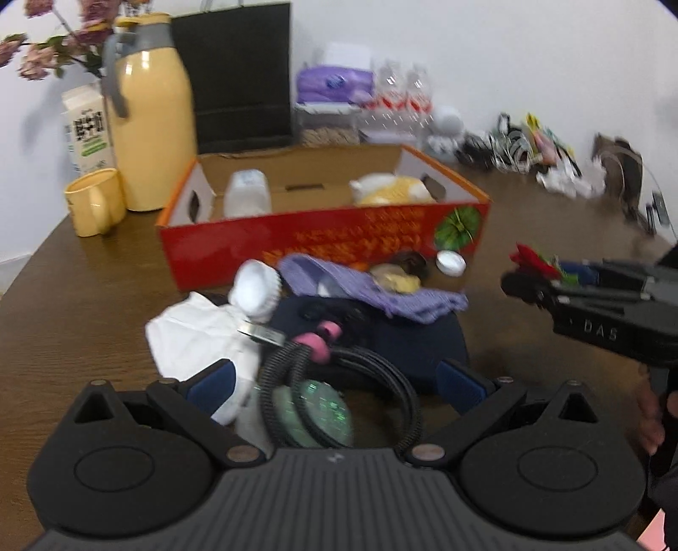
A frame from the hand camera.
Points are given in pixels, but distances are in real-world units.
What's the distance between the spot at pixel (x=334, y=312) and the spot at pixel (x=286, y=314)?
Approx. 3.9 centimeters
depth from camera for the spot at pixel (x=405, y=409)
Approx. 16.5 centimeters
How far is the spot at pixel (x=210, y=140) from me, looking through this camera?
Approx. 51.5 centimeters
